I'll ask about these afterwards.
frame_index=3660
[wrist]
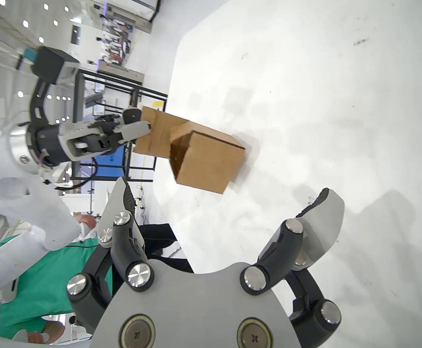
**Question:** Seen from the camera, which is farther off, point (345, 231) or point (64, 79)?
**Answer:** Point (64, 79)

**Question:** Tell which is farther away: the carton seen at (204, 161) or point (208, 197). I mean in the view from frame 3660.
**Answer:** Point (208, 197)

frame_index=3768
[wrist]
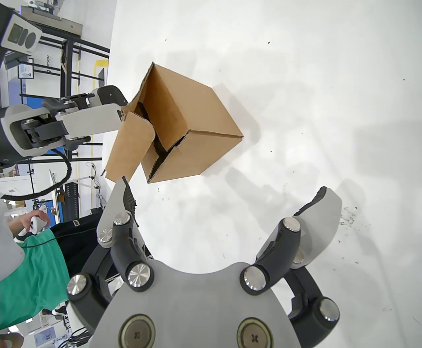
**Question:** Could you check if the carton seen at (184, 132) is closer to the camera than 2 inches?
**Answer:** Nope

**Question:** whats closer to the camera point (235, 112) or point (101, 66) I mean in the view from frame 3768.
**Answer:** Point (235, 112)

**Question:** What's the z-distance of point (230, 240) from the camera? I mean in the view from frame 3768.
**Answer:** 7.9 inches

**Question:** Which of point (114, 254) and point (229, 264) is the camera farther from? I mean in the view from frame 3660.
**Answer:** Point (229, 264)

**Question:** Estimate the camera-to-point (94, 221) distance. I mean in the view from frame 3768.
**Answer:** 33.3 inches

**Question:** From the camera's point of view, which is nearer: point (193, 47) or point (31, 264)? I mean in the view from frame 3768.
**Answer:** Point (193, 47)

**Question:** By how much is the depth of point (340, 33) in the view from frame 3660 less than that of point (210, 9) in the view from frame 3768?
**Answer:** 1.3 inches

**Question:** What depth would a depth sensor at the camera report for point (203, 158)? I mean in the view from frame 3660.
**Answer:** 9.1 inches

